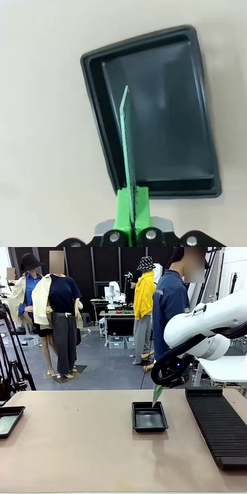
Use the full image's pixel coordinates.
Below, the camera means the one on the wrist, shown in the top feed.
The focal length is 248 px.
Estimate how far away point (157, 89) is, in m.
0.284
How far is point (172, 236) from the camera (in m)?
0.108
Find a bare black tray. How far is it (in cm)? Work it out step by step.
Location: (166, 115)
Edge pixels: (136, 37), (168, 197)
Size in the image = sqrt((168 - 136)**2 + (197 - 37)**2) = 163 px
True size ~ 18.6 cm
Distance = focal length * true size / size in the image = 248 * 18.6 / 163 = 28.3 cm
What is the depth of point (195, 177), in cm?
29.9
